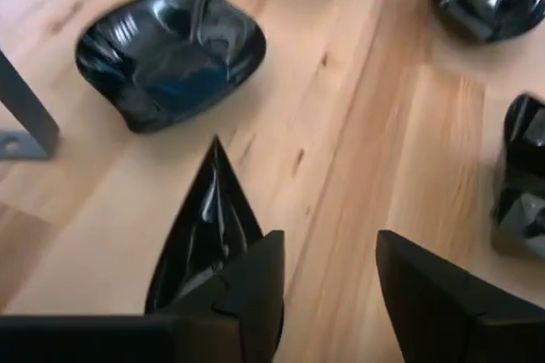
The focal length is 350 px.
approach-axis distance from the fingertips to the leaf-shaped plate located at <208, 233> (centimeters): 3.4
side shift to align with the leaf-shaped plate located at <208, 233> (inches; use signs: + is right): -1.9
